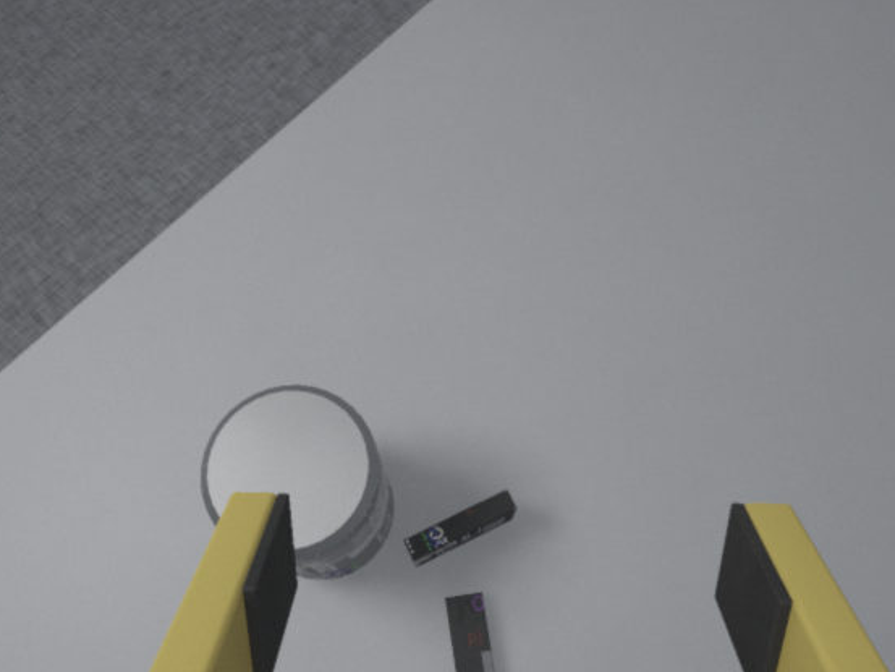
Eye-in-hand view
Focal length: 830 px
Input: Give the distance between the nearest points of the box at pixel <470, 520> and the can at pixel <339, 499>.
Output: ~0.5 in
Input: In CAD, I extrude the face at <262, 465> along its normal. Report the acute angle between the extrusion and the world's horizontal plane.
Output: ~90°
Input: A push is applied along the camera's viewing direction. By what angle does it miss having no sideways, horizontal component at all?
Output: ~21°
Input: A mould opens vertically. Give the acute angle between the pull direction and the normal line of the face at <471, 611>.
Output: ~0°
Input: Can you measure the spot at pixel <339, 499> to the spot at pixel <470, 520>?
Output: ~3.5 in
